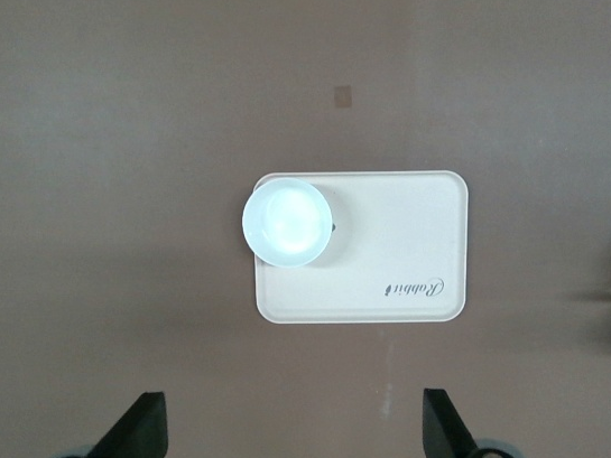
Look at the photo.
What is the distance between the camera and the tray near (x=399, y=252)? roughly 62.6 cm
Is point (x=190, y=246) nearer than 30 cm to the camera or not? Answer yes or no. no
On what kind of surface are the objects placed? They are on a plain, smooth, brownish-grey surface.
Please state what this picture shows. The picture shows a round white bowl-like object resting on the left part of a white rectangular tray, viewed from above.
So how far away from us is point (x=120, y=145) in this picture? roughly 63.5 cm
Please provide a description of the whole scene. A white rectangular tray with rounded corners and the word "Rabbit" printed upside down on it lies on a plain surface. A round, pale object resembling a bowl or cup sits at its left side, slightly overhanging the edge. Two dark gripper fingers are visible at the bottom of the view.
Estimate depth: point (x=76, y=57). roughly 62.4 cm
